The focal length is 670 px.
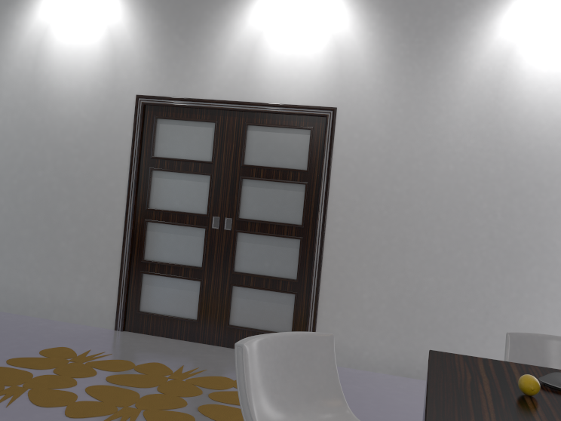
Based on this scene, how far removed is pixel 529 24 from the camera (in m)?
5.02

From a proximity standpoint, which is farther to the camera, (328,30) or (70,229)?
(70,229)

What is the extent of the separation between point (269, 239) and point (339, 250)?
59 cm

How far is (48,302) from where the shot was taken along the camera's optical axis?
5990 millimetres

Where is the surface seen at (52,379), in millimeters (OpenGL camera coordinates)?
(-1487, -1102, -4366)

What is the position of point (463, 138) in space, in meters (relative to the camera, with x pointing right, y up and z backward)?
(1.40, 0.55, -5.14)

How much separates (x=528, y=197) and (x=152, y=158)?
306 cm

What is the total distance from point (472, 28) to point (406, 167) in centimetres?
118

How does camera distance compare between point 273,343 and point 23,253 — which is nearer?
point 273,343

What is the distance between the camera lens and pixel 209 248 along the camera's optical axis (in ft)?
18.5

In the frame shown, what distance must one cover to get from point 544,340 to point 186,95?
3.52 m

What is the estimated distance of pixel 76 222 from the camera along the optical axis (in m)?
5.91

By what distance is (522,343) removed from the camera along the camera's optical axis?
3311mm

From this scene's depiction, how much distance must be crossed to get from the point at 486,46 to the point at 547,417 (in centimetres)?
361

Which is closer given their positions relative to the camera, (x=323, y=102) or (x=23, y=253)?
(x=323, y=102)

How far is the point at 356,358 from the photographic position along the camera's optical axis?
211 inches

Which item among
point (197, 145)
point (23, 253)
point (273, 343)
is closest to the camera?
point (273, 343)

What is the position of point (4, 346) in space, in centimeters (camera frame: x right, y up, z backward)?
(-207, -102, -501)

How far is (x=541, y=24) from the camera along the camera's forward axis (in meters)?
5.00

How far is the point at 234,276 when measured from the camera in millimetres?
5608

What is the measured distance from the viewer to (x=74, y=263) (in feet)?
19.4

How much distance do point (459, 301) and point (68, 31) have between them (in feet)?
13.3

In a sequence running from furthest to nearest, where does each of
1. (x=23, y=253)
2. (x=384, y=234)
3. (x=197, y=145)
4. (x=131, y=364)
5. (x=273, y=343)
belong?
(x=23, y=253) > (x=197, y=145) > (x=384, y=234) > (x=131, y=364) > (x=273, y=343)
